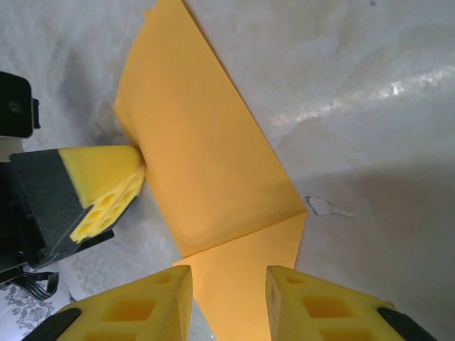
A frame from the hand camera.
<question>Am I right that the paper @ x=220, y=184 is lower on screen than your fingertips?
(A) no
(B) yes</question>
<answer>A</answer>
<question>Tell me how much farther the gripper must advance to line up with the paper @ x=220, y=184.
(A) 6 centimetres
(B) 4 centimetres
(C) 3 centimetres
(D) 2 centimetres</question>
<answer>B</answer>
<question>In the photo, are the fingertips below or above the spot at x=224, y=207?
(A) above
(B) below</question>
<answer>B</answer>
